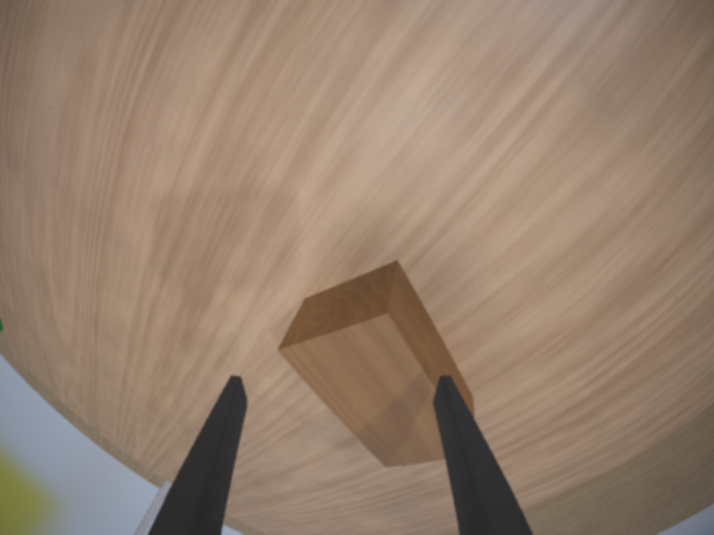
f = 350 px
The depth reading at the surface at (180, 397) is 261mm.
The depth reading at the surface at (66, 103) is 140mm.
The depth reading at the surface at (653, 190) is 112mm.
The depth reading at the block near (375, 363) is 136mm.
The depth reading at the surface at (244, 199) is 154mm.
